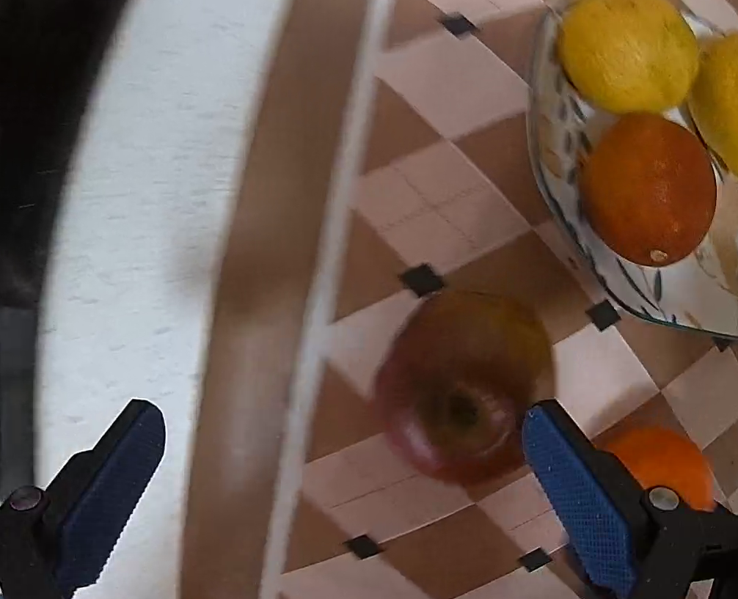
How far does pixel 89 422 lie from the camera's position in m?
0.178

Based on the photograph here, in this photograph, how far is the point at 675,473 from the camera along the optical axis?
0.131 m

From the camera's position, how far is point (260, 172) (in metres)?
0.178

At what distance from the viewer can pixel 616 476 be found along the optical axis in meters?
0.076

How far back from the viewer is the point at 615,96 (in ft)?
0.452

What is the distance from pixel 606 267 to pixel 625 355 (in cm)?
5.5

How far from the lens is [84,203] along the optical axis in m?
0.178

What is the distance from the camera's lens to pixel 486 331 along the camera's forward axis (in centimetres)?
12.7

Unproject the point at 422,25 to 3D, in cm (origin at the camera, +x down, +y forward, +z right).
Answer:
(-12.6, 17.9, 2.7)

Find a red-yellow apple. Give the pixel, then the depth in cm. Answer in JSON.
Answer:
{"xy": [464, 384], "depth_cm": 12.4}

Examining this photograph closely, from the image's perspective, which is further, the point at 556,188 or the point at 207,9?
the point at 207,9

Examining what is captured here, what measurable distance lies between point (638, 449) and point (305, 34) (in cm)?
22.4

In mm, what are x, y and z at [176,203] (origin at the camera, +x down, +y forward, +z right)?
(-41, 178, -83)

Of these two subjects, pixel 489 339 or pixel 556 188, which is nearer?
pixel 489 339

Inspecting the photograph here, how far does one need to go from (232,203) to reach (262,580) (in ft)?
0.573

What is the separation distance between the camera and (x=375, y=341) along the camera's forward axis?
0.179 metres

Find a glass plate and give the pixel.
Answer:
(548,157)

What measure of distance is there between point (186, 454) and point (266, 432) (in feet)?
0.130

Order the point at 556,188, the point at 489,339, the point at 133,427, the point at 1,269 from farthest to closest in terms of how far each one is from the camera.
the point at 1,269 > the point at 556,188 > the point at 489,339 > the point at 133,427
